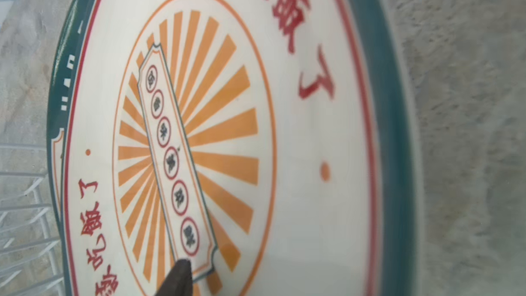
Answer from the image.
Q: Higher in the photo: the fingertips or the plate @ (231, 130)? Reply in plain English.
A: In the photo, the plate @ (231, 130) appears higher than the fingertips.
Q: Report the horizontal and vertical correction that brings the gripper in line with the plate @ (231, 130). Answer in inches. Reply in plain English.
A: Approximately 0.1 in left and 1.4 in up.
